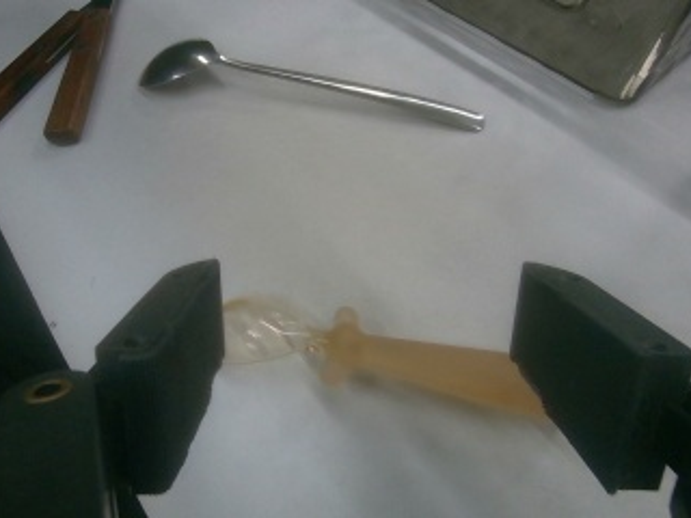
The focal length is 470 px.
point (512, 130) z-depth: 21.1 centimetres
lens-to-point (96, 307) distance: 18.3 centimetres
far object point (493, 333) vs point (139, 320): Point (493, 333)
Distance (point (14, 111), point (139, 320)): 24.1 centimetres
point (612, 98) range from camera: 21.0 centimetres
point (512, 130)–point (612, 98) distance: 4.5 centimetres
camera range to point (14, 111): 24.4 centimetres
